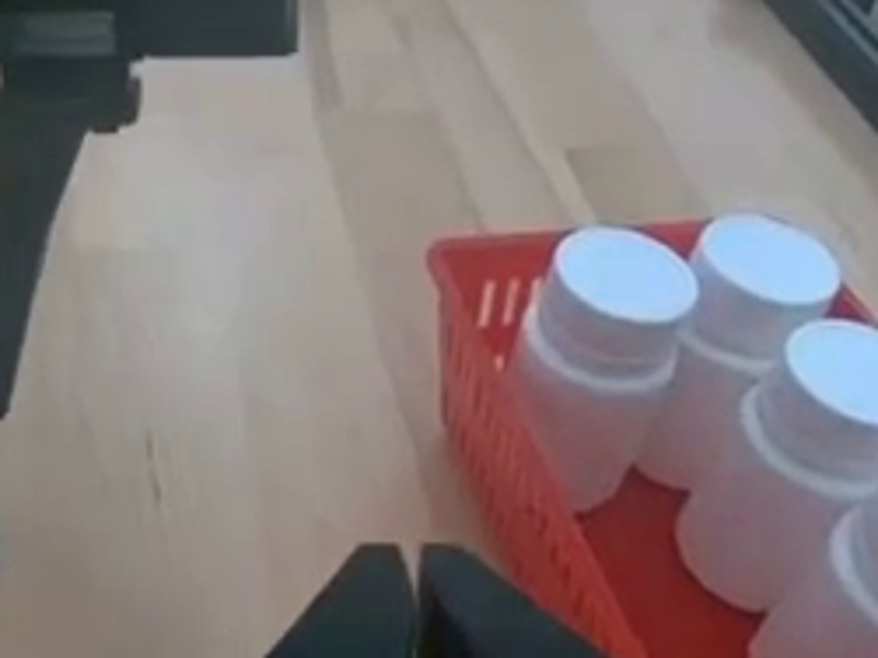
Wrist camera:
From this view, does the white cap at (767, 267) appear wider than 2 cm?
Options: No | Yes
Yes
in this photo, which way does the red perforated plastic basket at (571, 547) have to slide to end up at the white cap at (767, 267): right or left?
Options: left | right
right
In the image, to move the white cap at (767, 267) to the red perforated plastic basket at (571, 547), is the direction down or up?
Options: up | down
down
